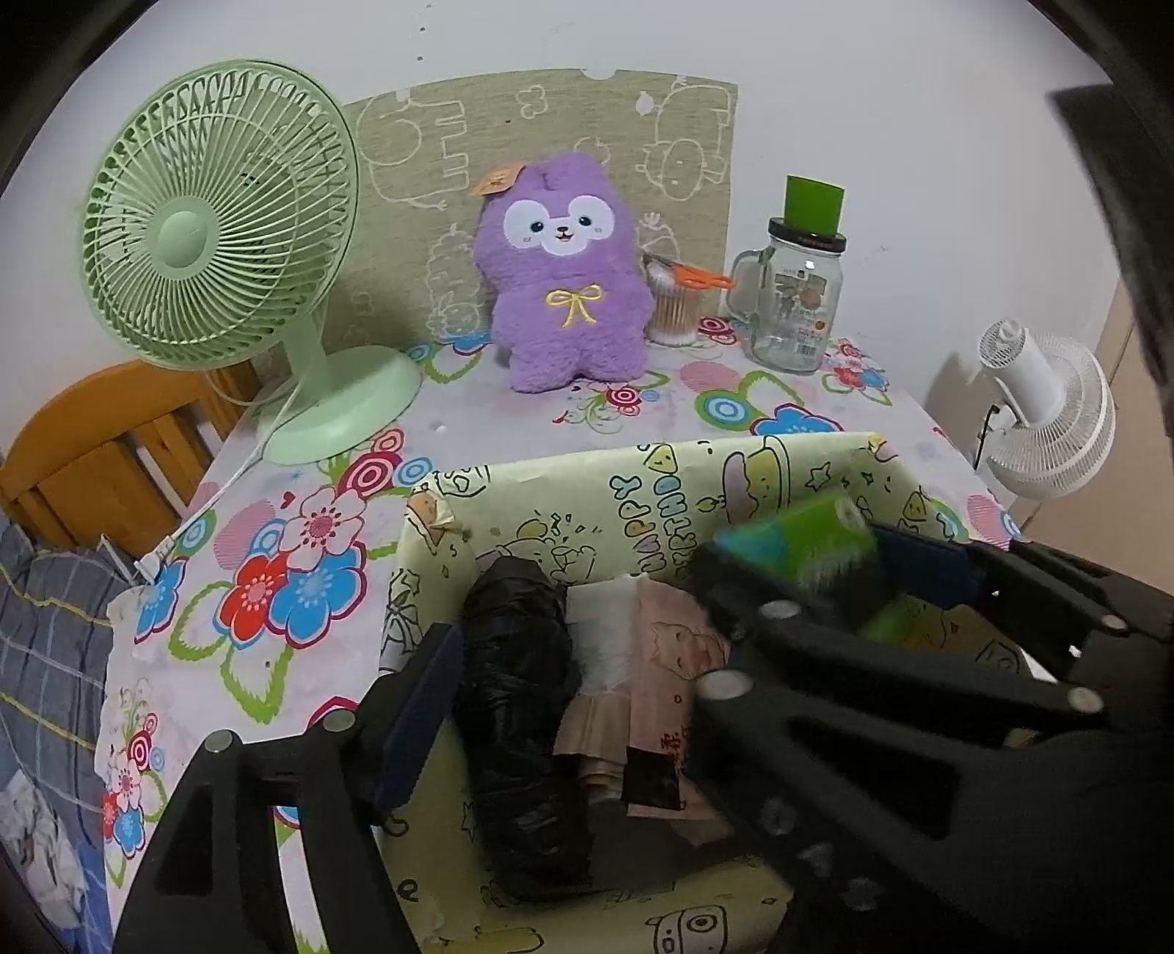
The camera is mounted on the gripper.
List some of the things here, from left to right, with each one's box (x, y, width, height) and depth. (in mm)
black plastic bag roll: [454, 556, 137, 344], 136 mm
purple plush toy: [473, 153, 180, 240], 310 mm
cotton swab container: [645, 256, 59, 91], 403 mm
glass mason jar: [726, 217, 120, 157], 335 mm

